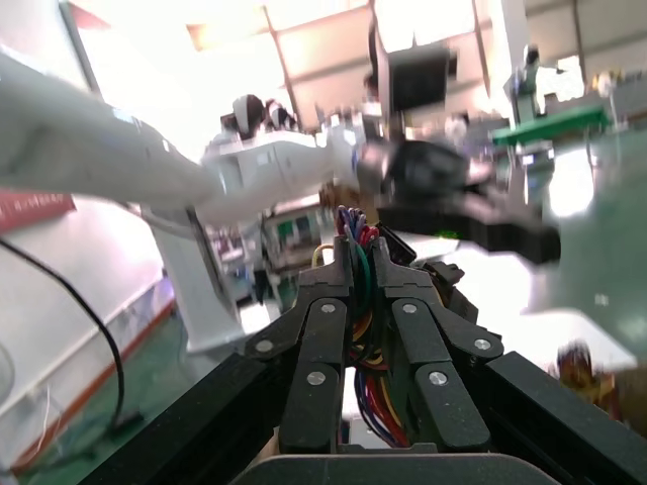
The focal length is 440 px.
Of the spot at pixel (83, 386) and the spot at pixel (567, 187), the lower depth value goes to the spot at pixel (83, 386).
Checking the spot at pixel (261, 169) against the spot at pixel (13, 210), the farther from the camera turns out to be the spot at pixel (13, 210).
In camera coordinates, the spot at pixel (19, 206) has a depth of 3.1m.
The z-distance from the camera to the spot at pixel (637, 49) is 7.0m.
